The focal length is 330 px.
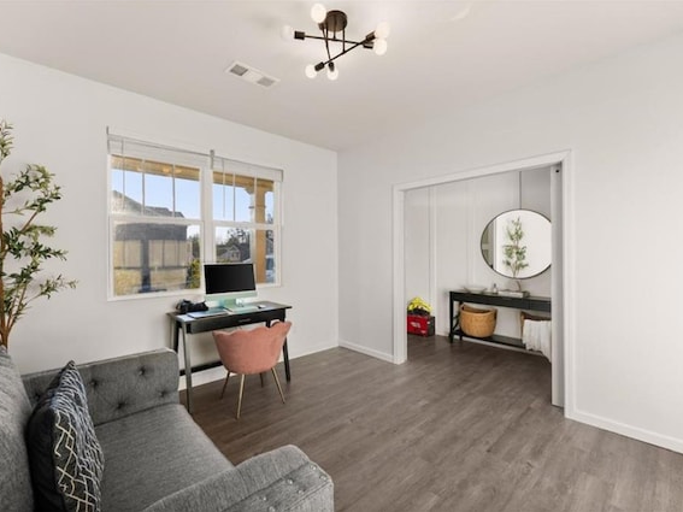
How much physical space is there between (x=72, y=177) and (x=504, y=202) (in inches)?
192

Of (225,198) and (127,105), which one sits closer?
(127,105)

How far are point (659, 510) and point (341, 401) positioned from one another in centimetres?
202

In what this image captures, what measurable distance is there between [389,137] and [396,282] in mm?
1750

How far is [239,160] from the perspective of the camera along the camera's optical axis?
3720 mm

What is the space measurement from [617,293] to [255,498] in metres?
2.82

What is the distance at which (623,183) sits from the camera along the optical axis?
2509mm

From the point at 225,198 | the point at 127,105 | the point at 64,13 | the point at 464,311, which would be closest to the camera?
the point at 64,13

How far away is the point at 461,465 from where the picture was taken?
2.12 m

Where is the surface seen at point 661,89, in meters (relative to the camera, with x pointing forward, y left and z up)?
(2.38, -2.18, 1.14)

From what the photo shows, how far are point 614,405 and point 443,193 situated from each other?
341 cm

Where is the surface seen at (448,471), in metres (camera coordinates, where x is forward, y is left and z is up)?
(2.06, -0.65, -1.31)

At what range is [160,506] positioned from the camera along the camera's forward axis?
34.1 inches

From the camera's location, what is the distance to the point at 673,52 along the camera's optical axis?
92.0 inches

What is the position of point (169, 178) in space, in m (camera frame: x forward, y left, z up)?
(3.26, 1.72, 0.77)

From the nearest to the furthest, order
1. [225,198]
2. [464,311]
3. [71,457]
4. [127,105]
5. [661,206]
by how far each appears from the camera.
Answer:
[71,457], [661,206], [127,105], [225,198], [464,311]

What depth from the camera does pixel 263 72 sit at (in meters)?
2.67

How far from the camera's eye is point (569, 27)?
7.26ft

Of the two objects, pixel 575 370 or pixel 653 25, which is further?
pixel 575 370

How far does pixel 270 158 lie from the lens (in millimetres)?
4000

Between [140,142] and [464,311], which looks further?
[464,311]

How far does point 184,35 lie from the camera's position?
7.20ft

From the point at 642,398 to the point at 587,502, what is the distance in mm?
1080
